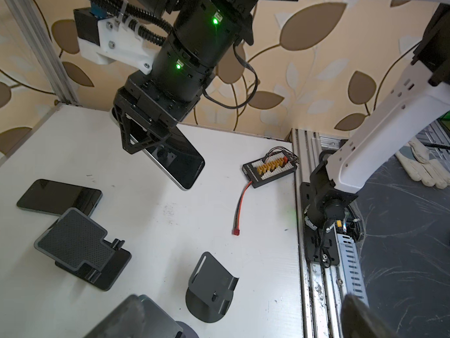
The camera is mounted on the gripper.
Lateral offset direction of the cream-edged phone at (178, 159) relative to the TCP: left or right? left
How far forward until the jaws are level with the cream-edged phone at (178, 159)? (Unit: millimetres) 241
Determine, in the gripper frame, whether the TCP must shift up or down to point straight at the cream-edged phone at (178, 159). down
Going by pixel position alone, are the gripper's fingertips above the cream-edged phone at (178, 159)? no
